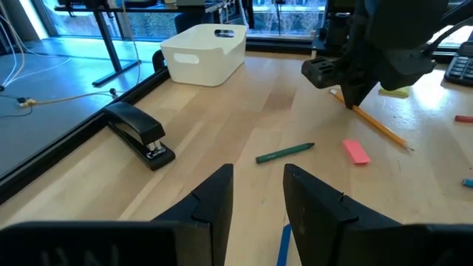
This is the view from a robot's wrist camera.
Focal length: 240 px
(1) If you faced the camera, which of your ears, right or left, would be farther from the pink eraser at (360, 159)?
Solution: right
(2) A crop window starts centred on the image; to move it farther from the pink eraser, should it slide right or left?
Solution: left
